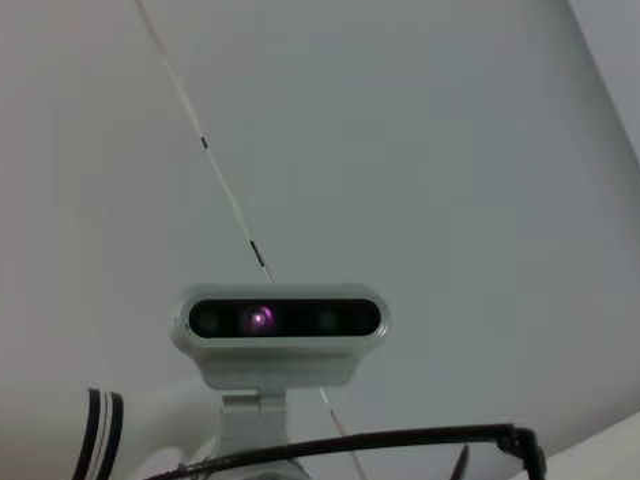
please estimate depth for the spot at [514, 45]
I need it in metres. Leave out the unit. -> 0.796
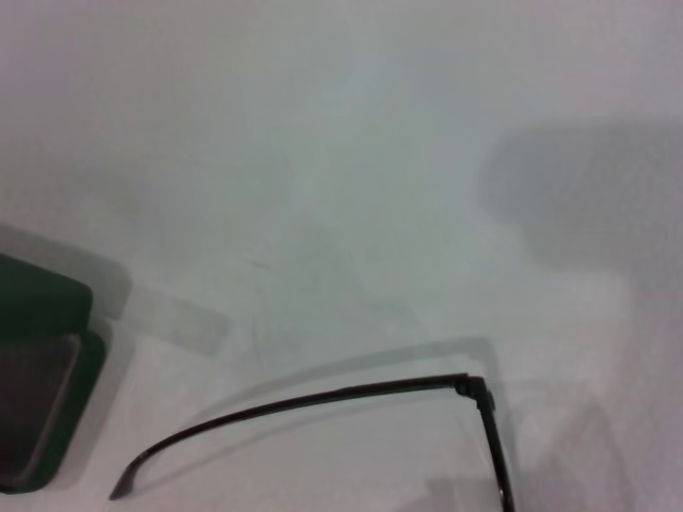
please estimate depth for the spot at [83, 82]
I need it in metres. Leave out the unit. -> 0.319
